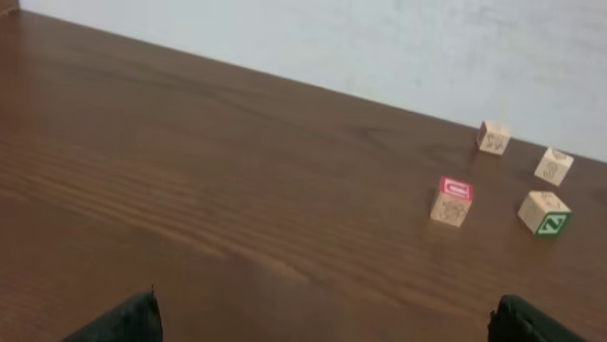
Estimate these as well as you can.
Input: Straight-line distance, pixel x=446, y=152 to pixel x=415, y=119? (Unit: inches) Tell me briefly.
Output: That's roughly 3.1 in.
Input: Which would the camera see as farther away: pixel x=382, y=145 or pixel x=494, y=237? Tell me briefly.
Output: Probably pixel x=382, y=145.
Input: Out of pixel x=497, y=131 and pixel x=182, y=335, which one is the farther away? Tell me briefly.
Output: Pixel x=497, y=131, I'd say.
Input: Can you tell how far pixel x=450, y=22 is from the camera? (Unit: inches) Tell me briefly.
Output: The depth is 21.1 in.
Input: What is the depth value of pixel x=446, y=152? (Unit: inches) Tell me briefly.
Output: Roughly 20.9 in from the viewpoint.
